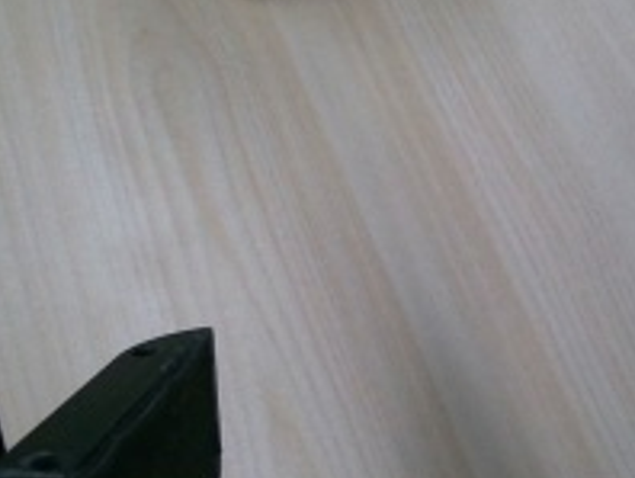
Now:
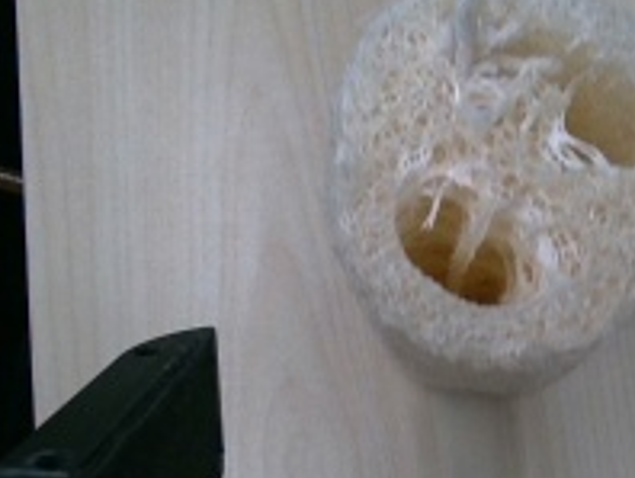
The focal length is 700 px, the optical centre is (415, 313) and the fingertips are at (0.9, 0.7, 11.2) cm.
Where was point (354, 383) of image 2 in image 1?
[199, 14]
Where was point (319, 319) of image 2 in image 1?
out of view
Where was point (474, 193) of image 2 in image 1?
out of view
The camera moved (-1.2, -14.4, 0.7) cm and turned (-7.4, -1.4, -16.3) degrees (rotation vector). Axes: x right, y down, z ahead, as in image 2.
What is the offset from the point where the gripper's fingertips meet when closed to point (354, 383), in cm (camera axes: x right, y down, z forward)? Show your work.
Same point in image 1: (199, 14)
Lens distortion: small
With the camera's turn undone = (199, 14) rotated by (7.4, 1.4, 16.3) degrees = (314, -148)
Parallax in y = -148 - 383 = -531 px
Pixels from centre = -148 - 313 = -461 px
Depth = (focal length * move down - pixels from centre * move ahead) / parallax = (700 * (-14.4) - (-461) * 0.7) / (-531) = (-10080 - (-322.7)) / (-531) = -9757.3 / (-531) = 18.4 cm
Right of the camera = (x - centre x) * depth / focal length = (354 - 415) * 18.4 / 700 = -1.6 cm
Down from the camera = (y - centre y) * depth / focal length = (383 - 313) * 18.4 / 700 = 1.8 cm
Offset = (right, down, depth) - fingertips = (-1.6, 1.8, 18.4) - (0.9, 0.7, 11.2) = (-2.5, 1.1, 7.2) cm
Between the fingers? no
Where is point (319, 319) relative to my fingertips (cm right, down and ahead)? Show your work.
Same point in image 1: out of view, so can't triangulate
Estimated depth: about 18.5 cm
Right of the camera = (x - centre x) * depth / focal length = (319 - 415) * 18.5 / 700 = -2.5 cm
Down from the camera = (y - centre y) * depth / focal length = (319 - 313) * 18.5 / 700 = 0.2 cm
Offset = (right, down, depth) - fingertips = (-2.5, 0.2, 18.5) - (0.9, 0.7, 11.2) = (-3.4, -0.5, 7.3) cm
Between the fingers? no
